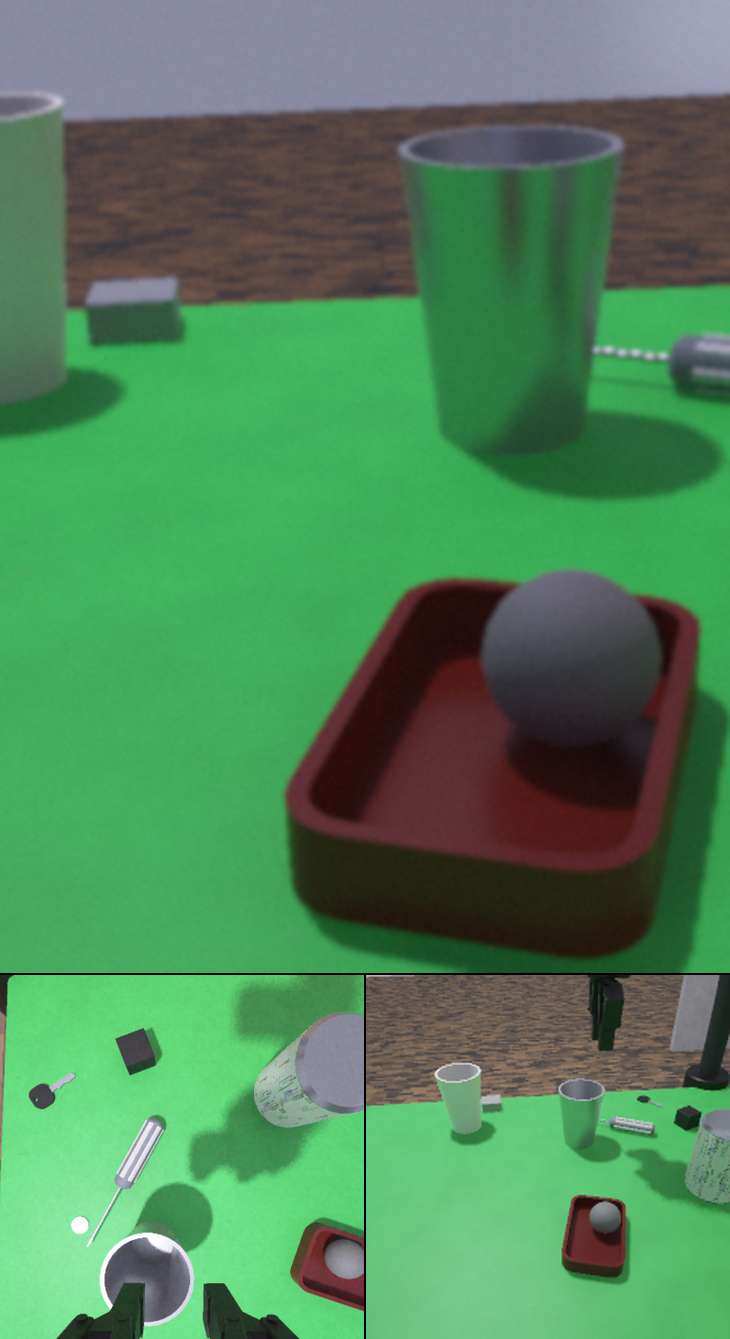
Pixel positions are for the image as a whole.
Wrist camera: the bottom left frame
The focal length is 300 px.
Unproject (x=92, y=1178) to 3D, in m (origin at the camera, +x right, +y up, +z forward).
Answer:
(-0.096, -0.023, 0.315)

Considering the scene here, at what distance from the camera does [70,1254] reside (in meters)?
0.314

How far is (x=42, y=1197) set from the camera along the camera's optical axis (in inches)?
12.29

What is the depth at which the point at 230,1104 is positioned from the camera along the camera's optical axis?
0.324 meters

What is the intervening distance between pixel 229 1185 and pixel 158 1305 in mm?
142

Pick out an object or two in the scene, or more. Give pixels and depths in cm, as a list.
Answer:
- coin (80, 1224): 31.2 cm
- can (327, 1071): 21.7 cm
- cube (136, 1052): 28.9 cm
- cup (151, 1269): 30.3 cm
- screwdriver (134, 1160): 29.8 cm
- key (48, 1092): 30.9 cm

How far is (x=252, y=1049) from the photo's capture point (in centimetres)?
32.5

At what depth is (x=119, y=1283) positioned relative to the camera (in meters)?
0.249

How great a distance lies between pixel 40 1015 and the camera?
0.312 m

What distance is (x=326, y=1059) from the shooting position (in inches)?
8.53

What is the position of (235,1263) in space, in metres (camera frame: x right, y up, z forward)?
(0.058, -0.117, 0.324)

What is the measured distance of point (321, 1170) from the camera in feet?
1.082
